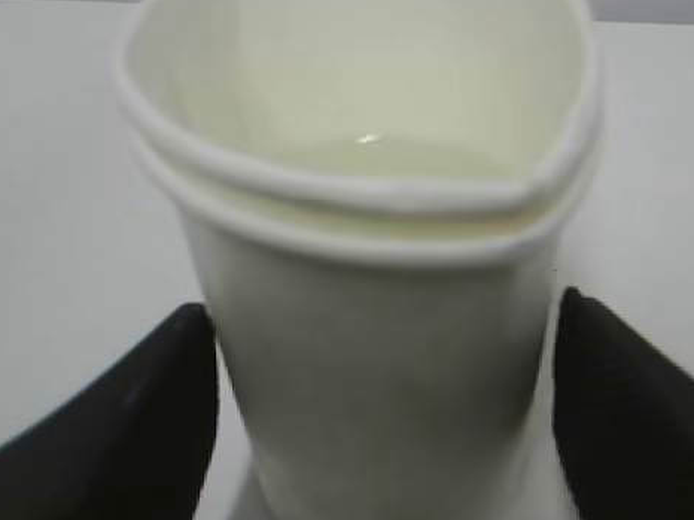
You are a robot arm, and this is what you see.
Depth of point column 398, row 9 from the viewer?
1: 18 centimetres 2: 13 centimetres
2

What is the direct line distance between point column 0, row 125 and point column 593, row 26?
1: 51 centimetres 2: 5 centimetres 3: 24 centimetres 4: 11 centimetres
3

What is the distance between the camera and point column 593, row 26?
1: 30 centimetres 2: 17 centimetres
1

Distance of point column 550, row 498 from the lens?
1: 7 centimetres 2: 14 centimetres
2

